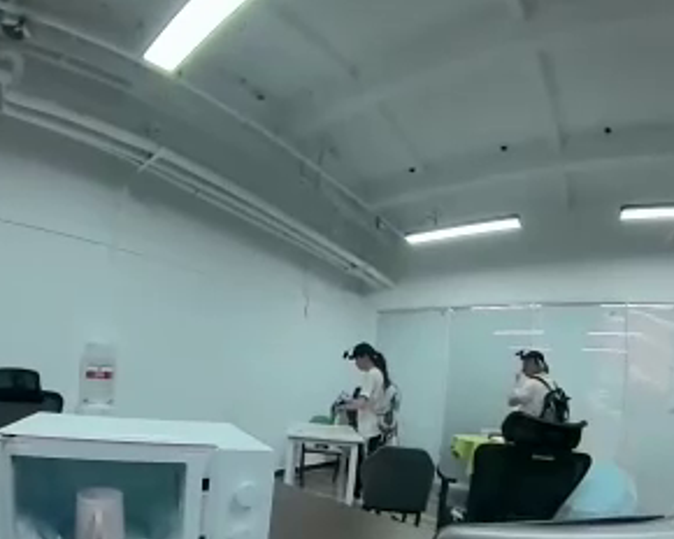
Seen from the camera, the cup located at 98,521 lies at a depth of 36cm.
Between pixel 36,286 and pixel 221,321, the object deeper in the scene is pixel 221,321.
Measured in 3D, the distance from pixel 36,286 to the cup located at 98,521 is 240cm.
